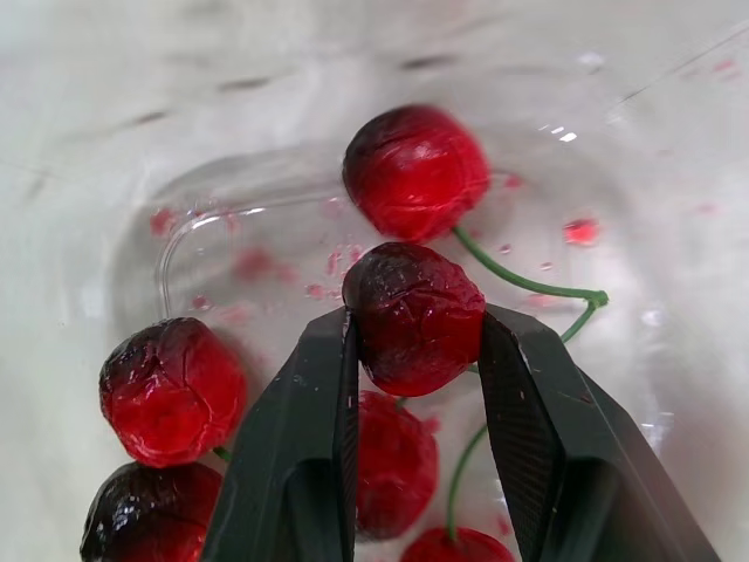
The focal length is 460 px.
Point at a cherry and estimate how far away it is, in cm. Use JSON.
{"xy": [413, 317], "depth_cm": 8.5}
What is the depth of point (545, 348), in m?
0.07
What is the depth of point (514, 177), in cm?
11.5
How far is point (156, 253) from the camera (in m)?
0.12
